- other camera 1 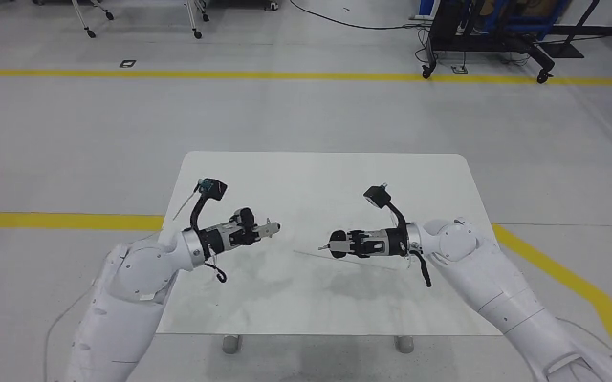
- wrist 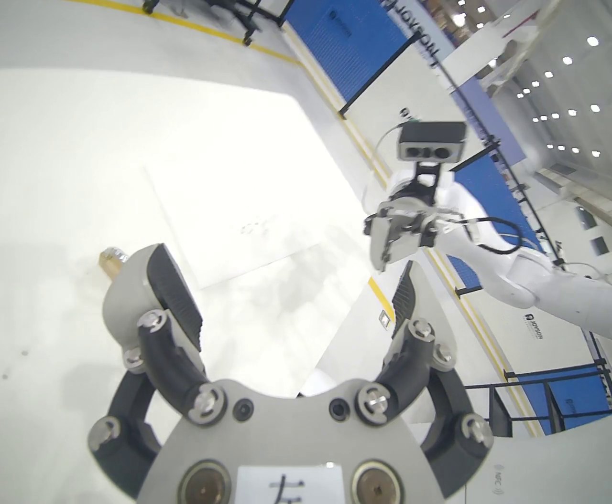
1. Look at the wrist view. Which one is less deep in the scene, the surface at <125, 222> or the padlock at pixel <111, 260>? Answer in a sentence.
The closer one is the padlock at pixel <111, 260>.
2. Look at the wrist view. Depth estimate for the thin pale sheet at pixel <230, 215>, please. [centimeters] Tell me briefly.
Close to 38.8 cm.
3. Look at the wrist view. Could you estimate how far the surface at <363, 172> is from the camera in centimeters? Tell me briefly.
Depth: 281.4 cm.
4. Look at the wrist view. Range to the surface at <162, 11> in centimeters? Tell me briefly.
About 155.1 cm from the camera.
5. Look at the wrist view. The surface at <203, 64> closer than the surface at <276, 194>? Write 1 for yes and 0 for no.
0
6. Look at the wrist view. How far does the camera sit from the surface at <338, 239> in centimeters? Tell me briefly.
Maybe 58.5 cm.
